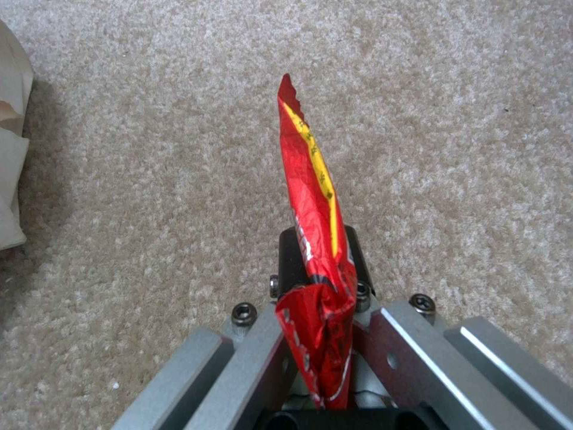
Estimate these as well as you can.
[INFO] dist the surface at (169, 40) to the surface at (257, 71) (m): 0.063
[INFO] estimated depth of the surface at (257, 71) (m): 0.171
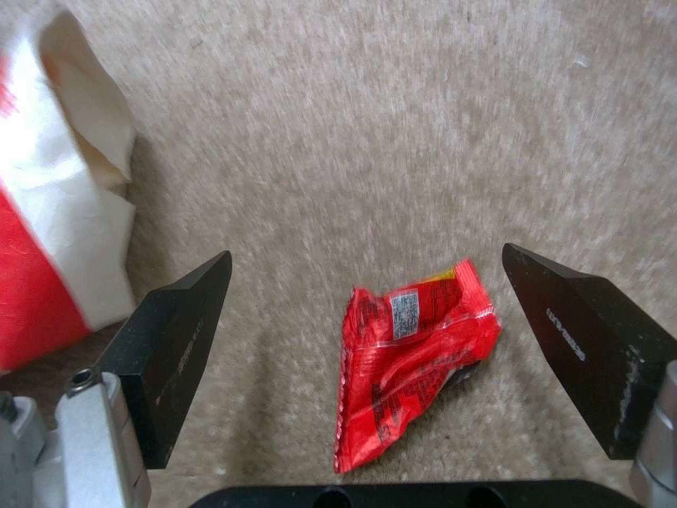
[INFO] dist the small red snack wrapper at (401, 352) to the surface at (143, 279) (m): 0.123
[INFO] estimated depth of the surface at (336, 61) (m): 0.229
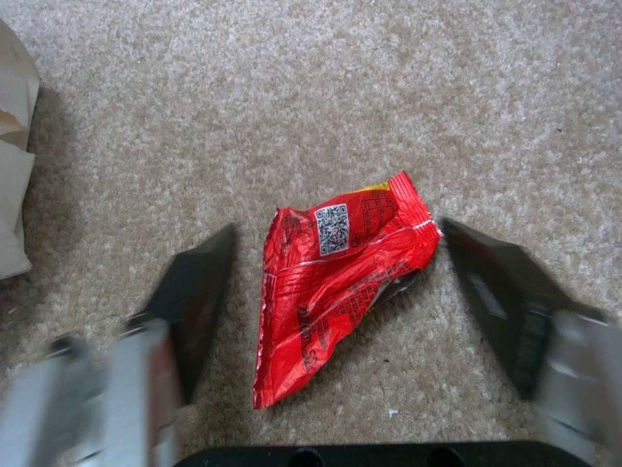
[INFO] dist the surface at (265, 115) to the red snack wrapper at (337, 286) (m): 0.085
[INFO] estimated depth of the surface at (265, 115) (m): 0.160
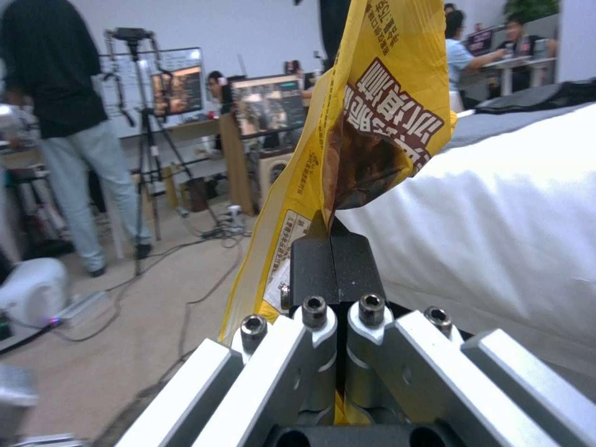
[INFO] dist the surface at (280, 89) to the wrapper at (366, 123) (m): 2.368
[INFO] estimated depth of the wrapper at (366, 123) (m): 0.142
